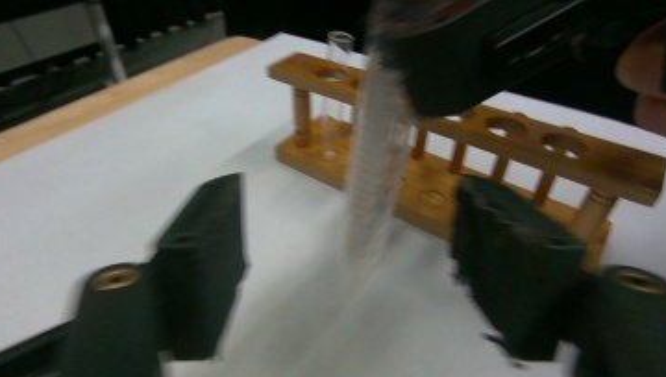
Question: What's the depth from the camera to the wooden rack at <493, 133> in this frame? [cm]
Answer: I'd estimate 22.3 centimetres.

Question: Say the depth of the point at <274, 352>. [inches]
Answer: 8.5 inches or so.

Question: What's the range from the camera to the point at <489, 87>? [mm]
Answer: Approximately 95 millimetres.

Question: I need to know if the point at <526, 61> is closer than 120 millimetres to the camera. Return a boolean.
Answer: True

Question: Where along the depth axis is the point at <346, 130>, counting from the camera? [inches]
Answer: 14.1 inches, roughly.

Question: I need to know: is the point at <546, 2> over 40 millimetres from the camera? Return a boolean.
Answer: True

